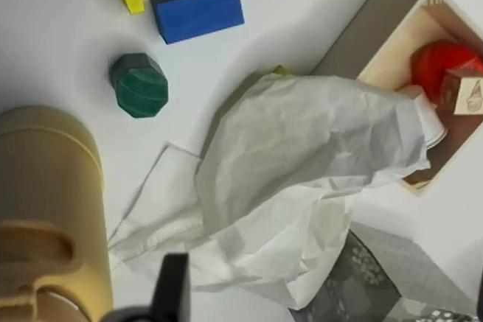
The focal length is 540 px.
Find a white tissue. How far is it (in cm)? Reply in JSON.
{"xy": [317, 138], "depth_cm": 42.5}
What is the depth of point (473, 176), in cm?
57.6
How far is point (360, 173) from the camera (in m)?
0.397
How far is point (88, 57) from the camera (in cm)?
41.9
